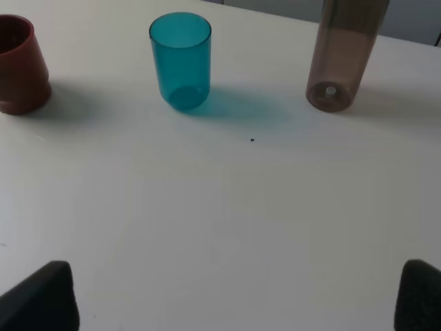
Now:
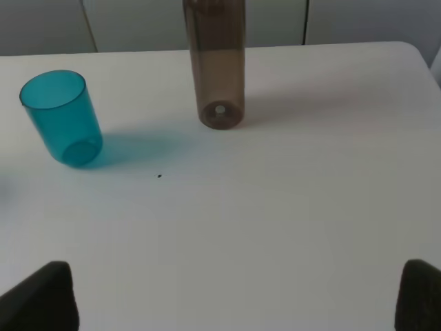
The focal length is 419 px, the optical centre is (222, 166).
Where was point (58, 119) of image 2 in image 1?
[177, 61]
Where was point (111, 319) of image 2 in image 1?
[175, 255]
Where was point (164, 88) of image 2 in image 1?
[279, 56]
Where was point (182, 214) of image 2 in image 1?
[264, 182]
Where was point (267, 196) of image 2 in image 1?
[352, 190]
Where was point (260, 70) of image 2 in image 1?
[382, 62]
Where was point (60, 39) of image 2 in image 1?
out of view
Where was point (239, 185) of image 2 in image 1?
[327, 171]
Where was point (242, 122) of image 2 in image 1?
[348, 109]
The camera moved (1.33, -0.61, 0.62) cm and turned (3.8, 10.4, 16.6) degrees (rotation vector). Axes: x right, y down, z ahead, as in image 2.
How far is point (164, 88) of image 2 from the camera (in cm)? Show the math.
Match in image 1: (279, 56)
Lens distortion: small
Corrected for the turn = (279, 56) rotated by (-3.8, -10.4, -16.6) degrees = (174, 85)
Parallax in x = 174 - 164 = 10 px
Pixels from centre = 174 - 222 = -48 px
Depth = (focal length · move right - pixels from centre · move ahead) / parallax = (419 · 1.33 - (-48) · 0.62) / 10 = (557.27 - (-29.76)) / 10 = 587.03 / 10 = 58.7 cm
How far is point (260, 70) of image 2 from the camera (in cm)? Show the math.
Match in image 1: (382, 62)
Lens distortion: small
Corrected for the turn = (382, 62) rotated by (-3.8, -10.4, -16.6) degrees = (269, 66)
Parallax in x = 269 - 260 = 9 px, too small to triangulate
Depth ≈ 60.4 cm
